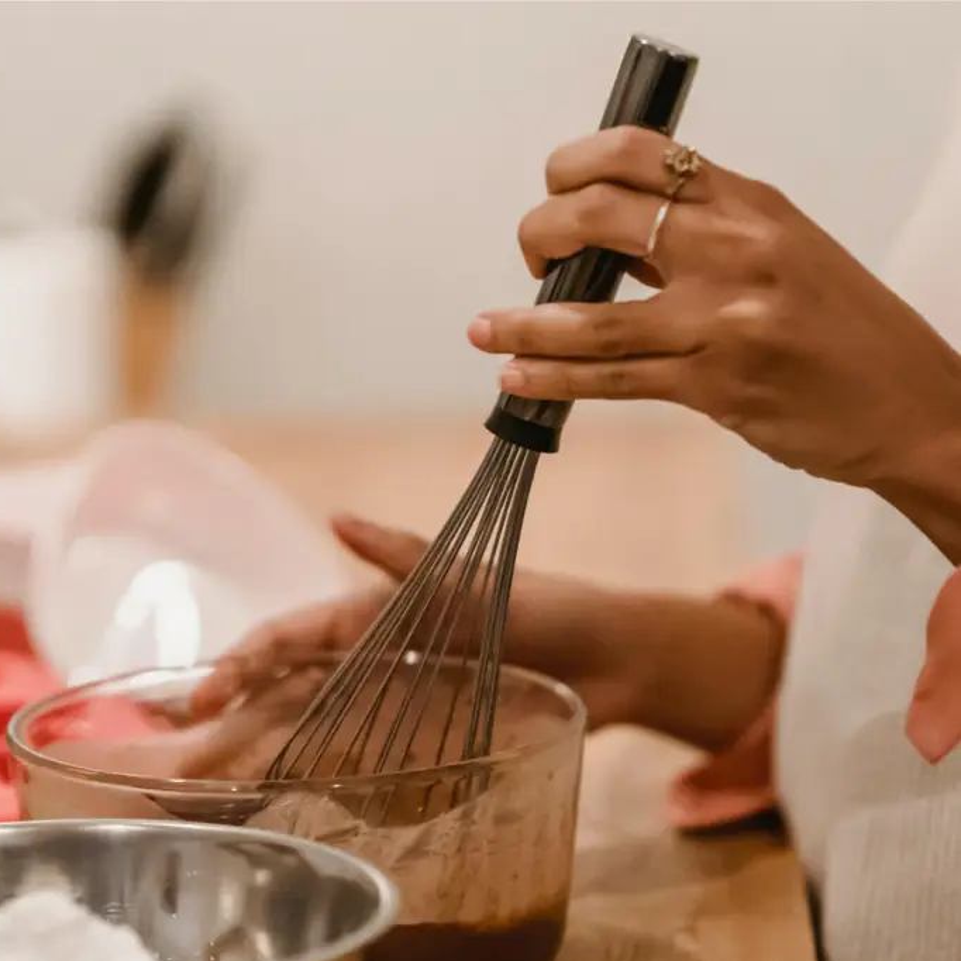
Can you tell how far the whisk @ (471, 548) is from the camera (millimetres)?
around 901 mm

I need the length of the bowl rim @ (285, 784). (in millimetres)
around 179 mm

